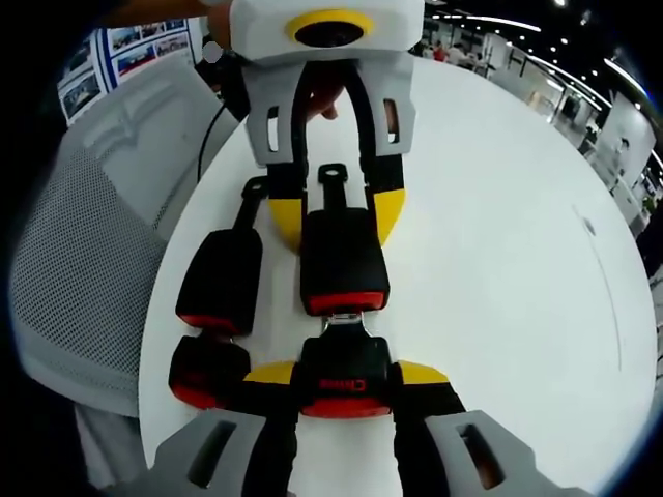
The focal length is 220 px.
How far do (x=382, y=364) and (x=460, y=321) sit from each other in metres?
0.079

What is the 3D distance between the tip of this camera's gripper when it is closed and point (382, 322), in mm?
36

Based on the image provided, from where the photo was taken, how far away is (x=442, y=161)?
0.238 metres

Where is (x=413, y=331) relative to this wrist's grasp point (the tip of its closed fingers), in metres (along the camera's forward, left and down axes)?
(0.013, -0.048, -0.011)

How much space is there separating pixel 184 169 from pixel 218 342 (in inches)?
71.43

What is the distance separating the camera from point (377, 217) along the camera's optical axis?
0.147 m

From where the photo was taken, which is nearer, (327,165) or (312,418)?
(312,418)

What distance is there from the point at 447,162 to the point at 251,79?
0.799 feet

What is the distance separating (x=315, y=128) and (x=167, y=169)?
5.185 ft

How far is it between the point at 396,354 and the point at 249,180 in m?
0.209

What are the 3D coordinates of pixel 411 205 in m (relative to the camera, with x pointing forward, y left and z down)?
(0.196, -0.069, -0.049)

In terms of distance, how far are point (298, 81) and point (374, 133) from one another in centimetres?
5.3

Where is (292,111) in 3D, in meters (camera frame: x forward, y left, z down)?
(0.098, 0.025, -0.079)

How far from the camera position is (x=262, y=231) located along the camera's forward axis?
0.593ft

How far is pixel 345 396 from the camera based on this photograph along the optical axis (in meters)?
0.090

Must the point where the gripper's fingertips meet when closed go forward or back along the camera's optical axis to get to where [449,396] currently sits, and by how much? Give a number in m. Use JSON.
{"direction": "back", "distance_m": 0.060}

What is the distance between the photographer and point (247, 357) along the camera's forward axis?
11.9 cm

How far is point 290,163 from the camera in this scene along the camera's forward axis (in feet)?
0.383

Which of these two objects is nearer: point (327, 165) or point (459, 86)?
point (327, 165)

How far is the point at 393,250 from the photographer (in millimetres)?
171

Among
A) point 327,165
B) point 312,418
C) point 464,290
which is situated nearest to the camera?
point 312,418

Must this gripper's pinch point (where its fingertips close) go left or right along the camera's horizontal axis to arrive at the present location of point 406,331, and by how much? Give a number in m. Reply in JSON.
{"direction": "right", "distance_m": 0.042}

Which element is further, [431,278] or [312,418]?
[431,278]

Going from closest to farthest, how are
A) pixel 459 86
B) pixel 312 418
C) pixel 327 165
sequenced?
pixel 312 418 < pixel 327 165 < pixel 459 86

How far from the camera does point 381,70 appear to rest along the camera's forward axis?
0.086 m

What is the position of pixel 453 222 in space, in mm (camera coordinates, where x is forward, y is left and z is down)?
(186, -108, -33)

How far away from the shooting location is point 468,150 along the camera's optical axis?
25.8 centimetres
